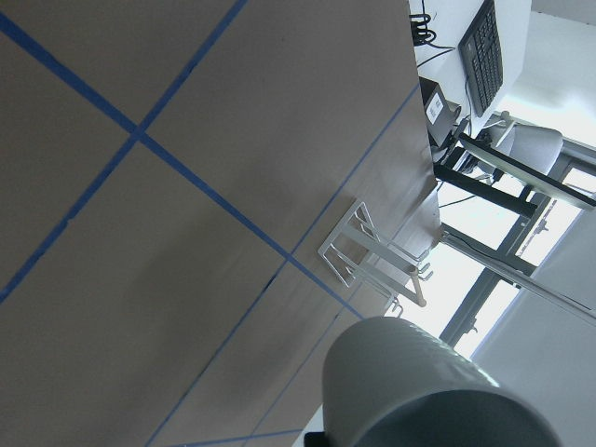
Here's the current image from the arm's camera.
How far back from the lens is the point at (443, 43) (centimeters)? about 100.4cm
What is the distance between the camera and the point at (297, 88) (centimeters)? about 54.6cm
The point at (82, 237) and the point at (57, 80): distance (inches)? about 5.9in
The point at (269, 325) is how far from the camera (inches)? about 32.2in
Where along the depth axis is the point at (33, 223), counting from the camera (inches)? about 14.6in
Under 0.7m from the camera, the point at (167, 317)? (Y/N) Y
